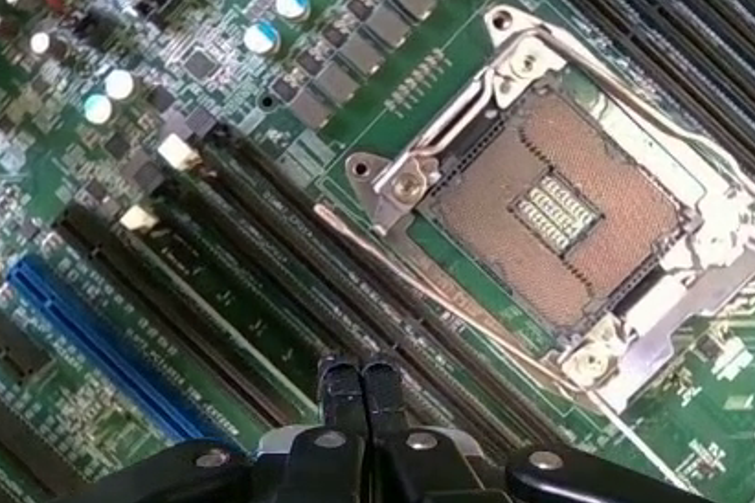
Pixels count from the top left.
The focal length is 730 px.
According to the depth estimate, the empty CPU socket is 199 millimetres from the camera.
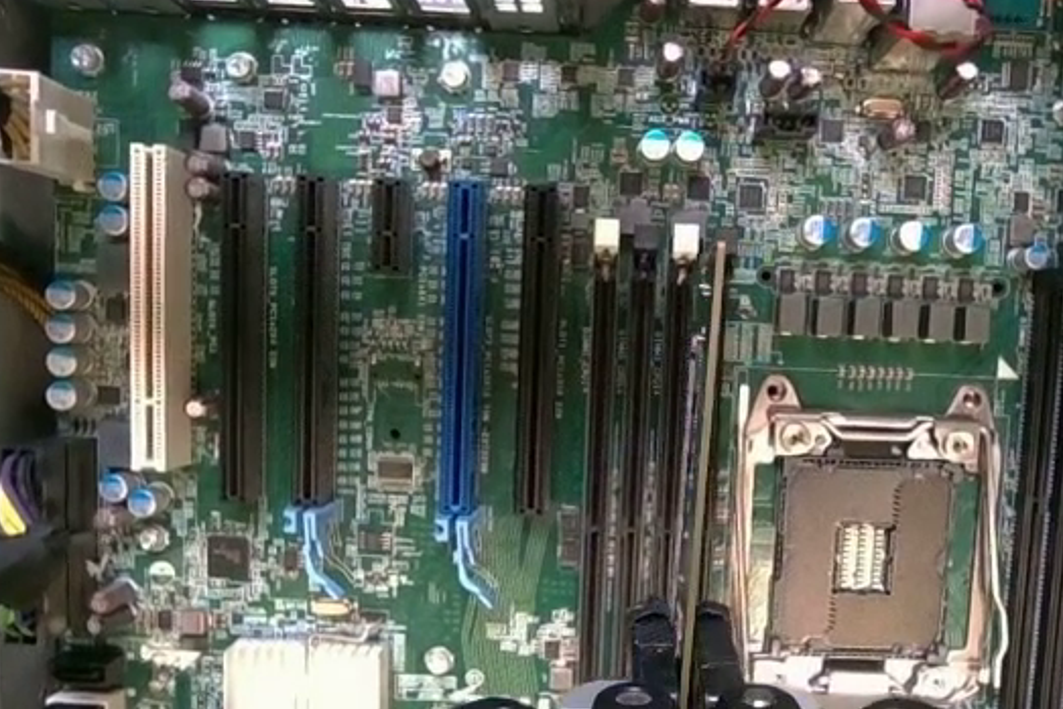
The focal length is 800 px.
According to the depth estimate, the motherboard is 226 millimetres from the camera.
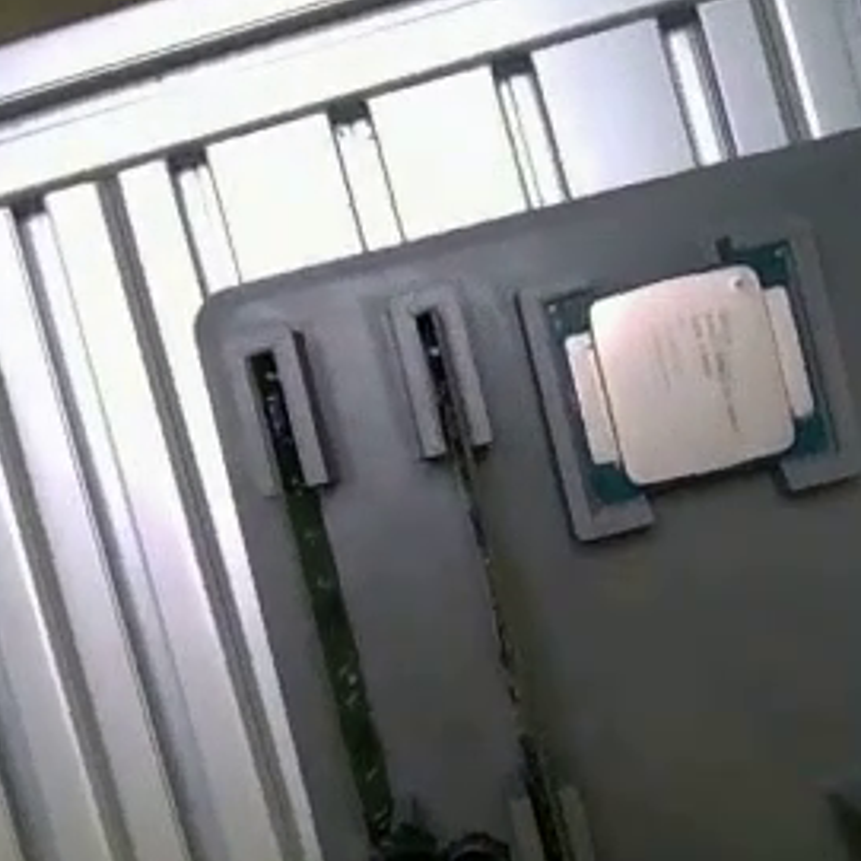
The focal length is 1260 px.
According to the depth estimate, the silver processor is 266 millimetres from the camera.
